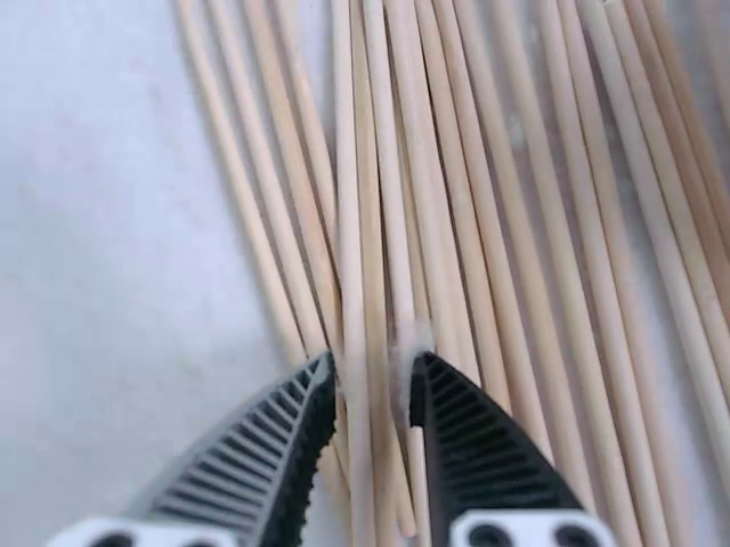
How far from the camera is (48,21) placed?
0.549ft

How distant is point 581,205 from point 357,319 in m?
0.068

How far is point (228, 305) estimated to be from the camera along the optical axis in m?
0.146

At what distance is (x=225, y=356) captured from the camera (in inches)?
5.67

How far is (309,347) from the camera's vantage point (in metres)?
0.142

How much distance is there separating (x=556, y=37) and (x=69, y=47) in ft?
0.495

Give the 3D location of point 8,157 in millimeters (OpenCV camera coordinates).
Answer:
(-111, -37, 160)

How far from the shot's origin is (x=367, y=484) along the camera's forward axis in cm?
12.9

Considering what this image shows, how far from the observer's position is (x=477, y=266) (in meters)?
0.141

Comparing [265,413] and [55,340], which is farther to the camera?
[55,340]

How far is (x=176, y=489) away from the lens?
83 mm

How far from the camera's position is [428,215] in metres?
0.145

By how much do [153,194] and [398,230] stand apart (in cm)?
7.4

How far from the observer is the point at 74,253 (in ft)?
0.502

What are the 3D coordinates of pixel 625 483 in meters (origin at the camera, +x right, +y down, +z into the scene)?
(0.064, 0.051, 0.128)

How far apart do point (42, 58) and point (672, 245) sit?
19.7 cm

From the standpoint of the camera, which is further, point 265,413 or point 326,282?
point 326,282

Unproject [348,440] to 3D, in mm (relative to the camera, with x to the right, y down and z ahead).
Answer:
(-5, 42, 132)

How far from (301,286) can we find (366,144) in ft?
0.150

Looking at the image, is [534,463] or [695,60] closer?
[534,463]

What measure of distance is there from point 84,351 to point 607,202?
0.498 ft
